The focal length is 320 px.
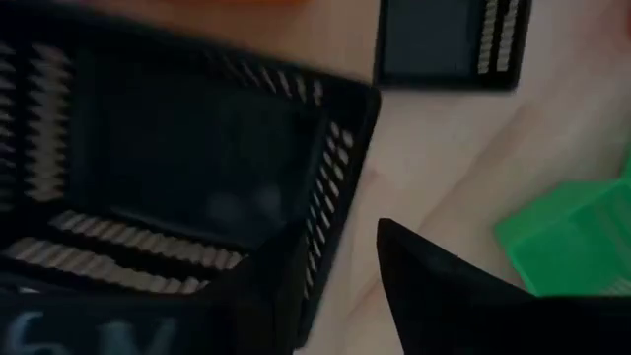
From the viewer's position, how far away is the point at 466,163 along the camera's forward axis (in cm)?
31.4

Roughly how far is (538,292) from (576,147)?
0.16 m

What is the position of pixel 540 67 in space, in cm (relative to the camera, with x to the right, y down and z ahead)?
(20.5, -10.4, 29.0)

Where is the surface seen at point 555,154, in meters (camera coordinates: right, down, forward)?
(0.234, -0.026, 0.311)

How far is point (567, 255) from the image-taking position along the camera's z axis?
1.109ft

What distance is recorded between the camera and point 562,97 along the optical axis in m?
0.30

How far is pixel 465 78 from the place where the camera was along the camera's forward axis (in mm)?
283

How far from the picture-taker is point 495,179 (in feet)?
1.04

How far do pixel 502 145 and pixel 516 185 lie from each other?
4.6 centimetres

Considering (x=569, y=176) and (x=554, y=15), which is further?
(x=569, y=176)

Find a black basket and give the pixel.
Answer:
(169, 168)

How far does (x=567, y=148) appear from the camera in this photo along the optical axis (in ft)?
1.01

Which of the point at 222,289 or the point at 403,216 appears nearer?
the point at 222,289

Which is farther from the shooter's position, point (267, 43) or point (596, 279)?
point (596, 279)

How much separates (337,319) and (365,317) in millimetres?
32

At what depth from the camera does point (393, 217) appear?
0.33 m

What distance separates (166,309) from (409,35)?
303mm

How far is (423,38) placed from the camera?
0.931 feet
